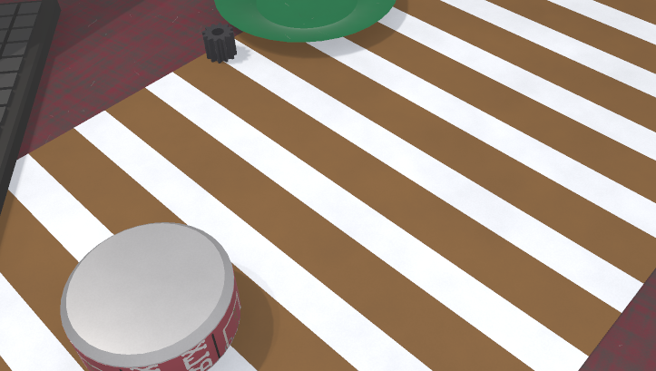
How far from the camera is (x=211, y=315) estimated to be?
31.6cm

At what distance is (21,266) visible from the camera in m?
0.383

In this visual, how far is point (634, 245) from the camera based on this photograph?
1.242ft

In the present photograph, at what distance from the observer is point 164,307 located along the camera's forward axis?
319 mm

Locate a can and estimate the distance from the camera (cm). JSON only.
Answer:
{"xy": [151, 307], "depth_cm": 32.0}

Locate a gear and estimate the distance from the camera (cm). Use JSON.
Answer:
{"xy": [220, 43], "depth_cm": 49.7}

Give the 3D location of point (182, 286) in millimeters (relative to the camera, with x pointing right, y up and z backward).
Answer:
(-71, -49, -327)

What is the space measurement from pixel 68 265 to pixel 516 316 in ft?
0.824

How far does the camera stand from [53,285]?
37.3 centimetres

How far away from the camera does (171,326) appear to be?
0.312m

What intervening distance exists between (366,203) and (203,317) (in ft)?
0.436

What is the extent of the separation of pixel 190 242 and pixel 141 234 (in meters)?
0.027

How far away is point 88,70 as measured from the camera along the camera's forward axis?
50.8 cm

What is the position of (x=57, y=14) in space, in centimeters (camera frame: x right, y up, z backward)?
(-22.5, 14.2, -55.2)

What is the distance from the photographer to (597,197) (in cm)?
40.4
